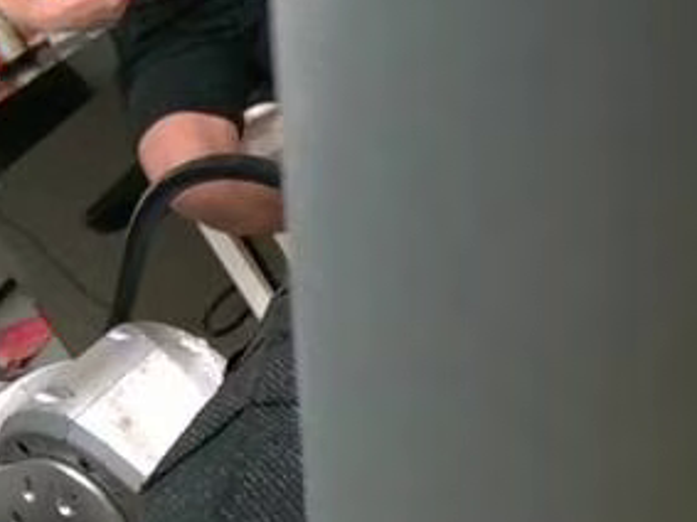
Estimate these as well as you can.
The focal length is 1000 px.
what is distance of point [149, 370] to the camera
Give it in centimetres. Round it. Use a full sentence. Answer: The distance from the camera to point [149, 370] comes out to 27 cm.
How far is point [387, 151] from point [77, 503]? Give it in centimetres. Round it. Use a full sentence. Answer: The distance of point [387, 151] from point [77, 503] is about 24 cm.
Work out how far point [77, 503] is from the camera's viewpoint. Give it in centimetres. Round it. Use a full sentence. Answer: The depth of point [77, 503] is 27 cm.
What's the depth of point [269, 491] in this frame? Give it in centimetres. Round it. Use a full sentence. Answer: The range from the camera to point [269, 491] is 7 cm.
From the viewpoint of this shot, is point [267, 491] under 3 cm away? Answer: nope
